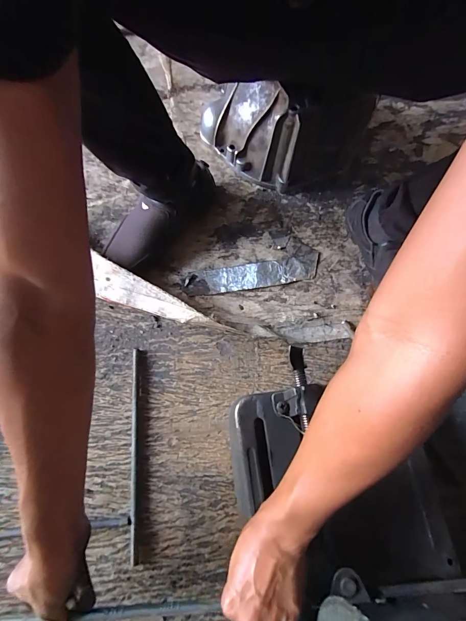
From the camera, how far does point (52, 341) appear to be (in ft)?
0.85

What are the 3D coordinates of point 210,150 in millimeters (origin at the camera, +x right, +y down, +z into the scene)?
(-47, -340, 665)

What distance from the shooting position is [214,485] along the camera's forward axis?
457 millimetres

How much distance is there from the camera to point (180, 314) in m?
0.50

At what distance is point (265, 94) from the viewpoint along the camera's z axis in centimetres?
54.6

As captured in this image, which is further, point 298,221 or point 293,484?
point 298,221

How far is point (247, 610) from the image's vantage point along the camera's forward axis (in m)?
0.29

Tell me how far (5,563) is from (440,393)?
22.02 inches

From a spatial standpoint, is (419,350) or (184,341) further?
(184,341)

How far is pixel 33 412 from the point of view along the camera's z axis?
261 millimetres

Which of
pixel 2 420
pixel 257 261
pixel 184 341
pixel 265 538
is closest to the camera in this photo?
pixel 2 420

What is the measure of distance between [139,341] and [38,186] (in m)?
0.36

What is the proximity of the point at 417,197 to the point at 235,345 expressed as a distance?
354 mm

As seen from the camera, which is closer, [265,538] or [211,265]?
[265,538]

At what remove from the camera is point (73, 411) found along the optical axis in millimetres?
287

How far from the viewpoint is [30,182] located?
0.19 m

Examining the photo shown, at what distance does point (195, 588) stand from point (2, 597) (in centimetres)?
24.8

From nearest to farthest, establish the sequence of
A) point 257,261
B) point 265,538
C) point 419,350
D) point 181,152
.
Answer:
point 419,350
point 265,538
point 181,152
point 257,261

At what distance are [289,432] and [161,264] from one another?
356mm

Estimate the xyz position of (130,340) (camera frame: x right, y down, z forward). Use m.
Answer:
(-0.173, 0.051, 0.529)

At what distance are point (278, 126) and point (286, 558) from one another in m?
0.59

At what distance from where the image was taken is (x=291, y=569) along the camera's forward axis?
0.30 m

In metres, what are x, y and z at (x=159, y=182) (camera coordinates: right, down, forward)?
(-0.103, -0.181, 0.441)
